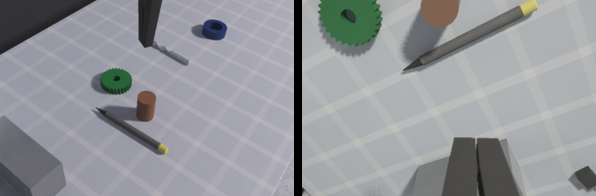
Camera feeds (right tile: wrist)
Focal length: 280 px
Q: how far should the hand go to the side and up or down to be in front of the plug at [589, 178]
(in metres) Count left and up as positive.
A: -0.158, -0.184
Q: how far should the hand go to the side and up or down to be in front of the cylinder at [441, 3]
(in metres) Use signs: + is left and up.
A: 0.022, 0.028
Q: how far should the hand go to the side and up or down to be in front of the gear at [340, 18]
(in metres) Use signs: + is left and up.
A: 0.119, 0.006
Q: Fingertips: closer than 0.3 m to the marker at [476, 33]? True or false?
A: true
